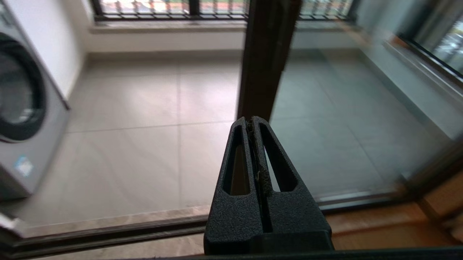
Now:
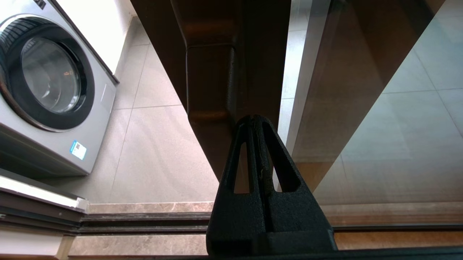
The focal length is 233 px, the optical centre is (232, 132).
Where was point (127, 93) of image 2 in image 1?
[79, 118]
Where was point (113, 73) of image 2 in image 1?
[65, 98]
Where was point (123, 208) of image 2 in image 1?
[71, 226]
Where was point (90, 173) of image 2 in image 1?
[32, 194]
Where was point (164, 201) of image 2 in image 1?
[118, 214]
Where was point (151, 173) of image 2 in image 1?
[105, 189]
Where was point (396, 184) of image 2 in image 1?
[322, 180]
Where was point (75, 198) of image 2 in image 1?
[13, 219]
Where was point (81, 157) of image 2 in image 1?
[25, 174]
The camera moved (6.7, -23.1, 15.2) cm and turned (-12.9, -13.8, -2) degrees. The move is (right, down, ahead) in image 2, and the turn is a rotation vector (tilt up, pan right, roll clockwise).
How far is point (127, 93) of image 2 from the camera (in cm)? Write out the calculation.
In image 1: (79, 118)
Lens distortion: small
Without the rotation = (79, 118) rotated by (12.9, 13.8, 2) degrees = (147, 64)
Parallax in y = 64 − 93 = -29 px
Pixels from centre = 64 − 132 = -68 px
Depth = (focal length × move down − pixels from centre × move ahead) ÷ parallax = (233 × (-23.1) − (-68) × 15.2) ÷ (-29) = (-5382.3 − (-1033.6)) ÷ (-29) = -4348.7 ÷ (-29) = 150.0 cm
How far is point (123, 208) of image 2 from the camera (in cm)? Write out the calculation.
In image 1: (71, 226)
Lens distortion: small
Without the rotation = (71, 226) rotated by (12.9, 13.8, 2) degrees = (148, 158)
Parallax in y = 158 − 208 = -50 px
Pixels from centre = 158 − 132 = 26 px
Depth = (focal length × move down − pixels from centre × move ahead) ÷ parallax = (233 × (-23.1) − 26 × 15.2) ÷ (-50) = (-5382.3 − 395.2) ÷ (-50) = -5777.5 ÷ (-50) = 115.5 cm
